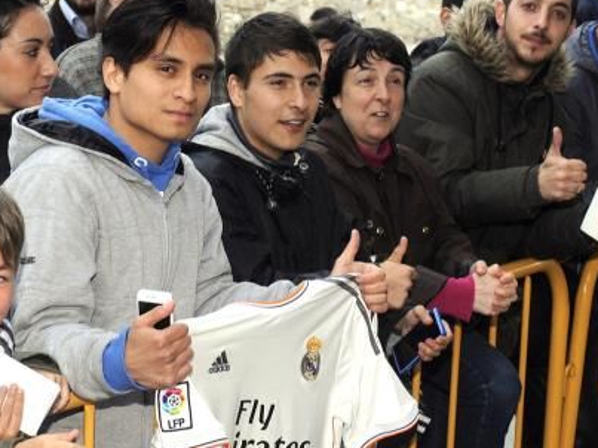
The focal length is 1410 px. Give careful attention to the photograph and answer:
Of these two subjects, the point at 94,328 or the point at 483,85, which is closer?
the point at 94,328

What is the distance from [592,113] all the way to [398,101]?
1.27 metres

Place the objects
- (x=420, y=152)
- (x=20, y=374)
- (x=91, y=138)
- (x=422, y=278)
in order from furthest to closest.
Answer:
(x=420, y=152), (x=422, y=278), (x=91, y=138), (x=20, y=374)

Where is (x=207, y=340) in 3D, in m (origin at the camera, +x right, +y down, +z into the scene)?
(-0.20, 0.25, 3.01)

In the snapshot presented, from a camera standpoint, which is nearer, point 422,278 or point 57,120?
point 57,120

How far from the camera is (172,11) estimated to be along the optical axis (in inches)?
130

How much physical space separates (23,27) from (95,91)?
1199mm

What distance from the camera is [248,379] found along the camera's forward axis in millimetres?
3149

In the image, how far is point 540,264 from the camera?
4415 mm

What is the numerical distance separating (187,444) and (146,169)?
650mm

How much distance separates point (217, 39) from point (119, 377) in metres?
1.07

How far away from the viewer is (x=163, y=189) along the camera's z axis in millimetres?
3234

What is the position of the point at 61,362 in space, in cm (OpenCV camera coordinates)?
(-48, 28, 283)

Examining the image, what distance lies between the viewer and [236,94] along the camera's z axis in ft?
12.3

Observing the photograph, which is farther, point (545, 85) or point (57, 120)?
point (545, 85)

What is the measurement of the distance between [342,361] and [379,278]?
236 mm

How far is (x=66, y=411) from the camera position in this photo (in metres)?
2.86

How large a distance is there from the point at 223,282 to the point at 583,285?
168 centimetres

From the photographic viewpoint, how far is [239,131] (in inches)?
147

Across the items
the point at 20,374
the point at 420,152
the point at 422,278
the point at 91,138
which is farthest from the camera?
the point at 420,152

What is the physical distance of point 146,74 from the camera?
3.23m

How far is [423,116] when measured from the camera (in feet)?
15.5

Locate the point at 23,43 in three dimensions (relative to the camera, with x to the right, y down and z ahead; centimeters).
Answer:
(-77, -50, 394)
